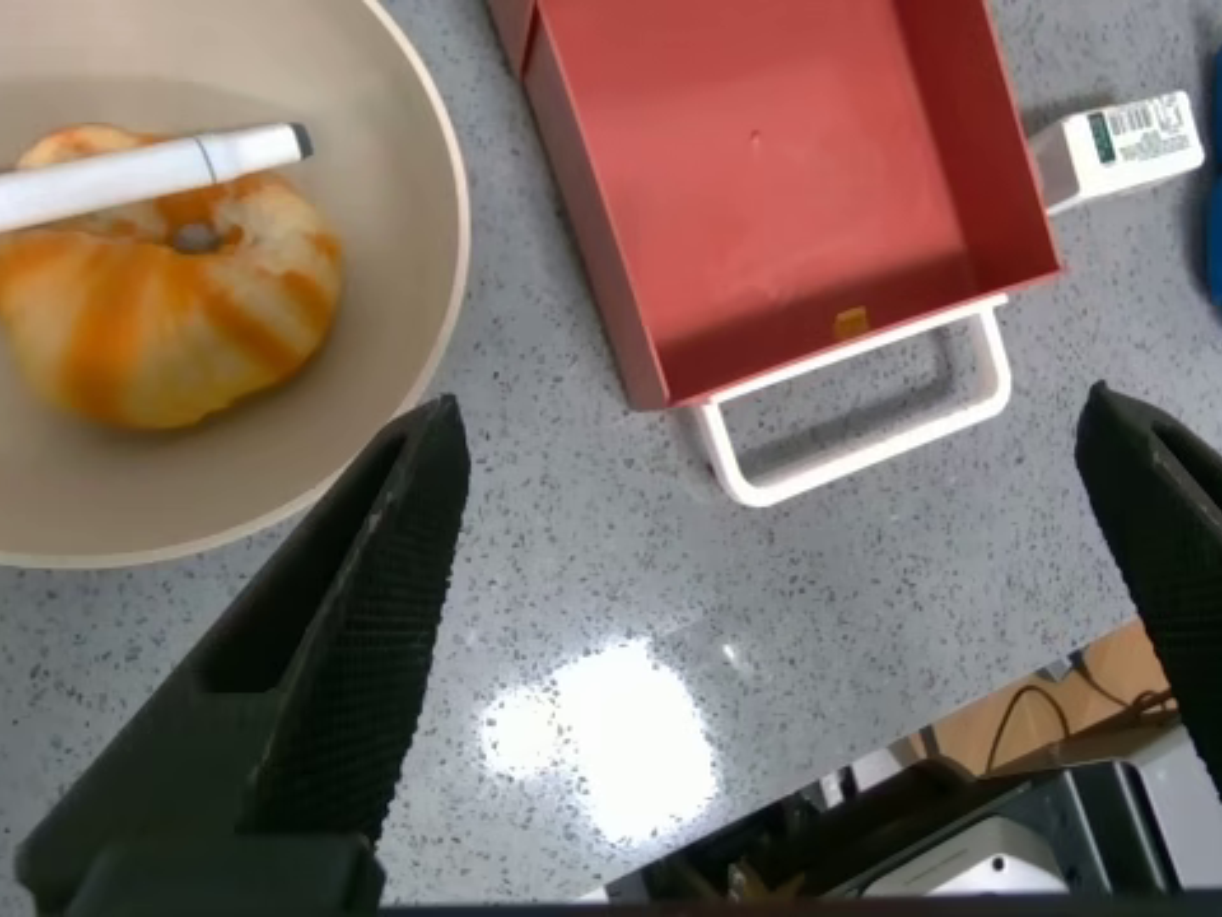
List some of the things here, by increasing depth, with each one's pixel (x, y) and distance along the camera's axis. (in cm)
red box: [749, 189]; 38.5 cm
small white box: [1111, 151]; 40.3 cm

